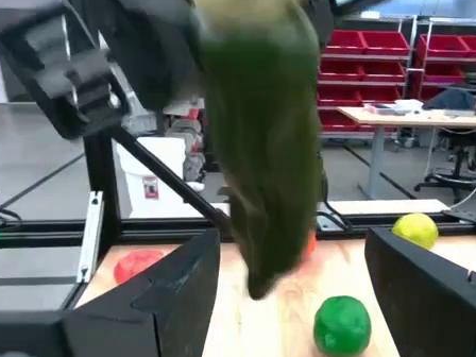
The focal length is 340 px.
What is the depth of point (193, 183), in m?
2.833
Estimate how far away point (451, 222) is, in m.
0.698
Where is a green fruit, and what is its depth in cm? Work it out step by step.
Location: (343, 318)
Edges: (313, 327), (370, 327)
Span in pixels = 370 - 313 = 57 px
Physical span ~ 6.2 cm
Depth = focal length * physical span / span in pixels = 340 * 6.2 / 57 = 37.0 cm
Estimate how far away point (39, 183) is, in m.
3.027
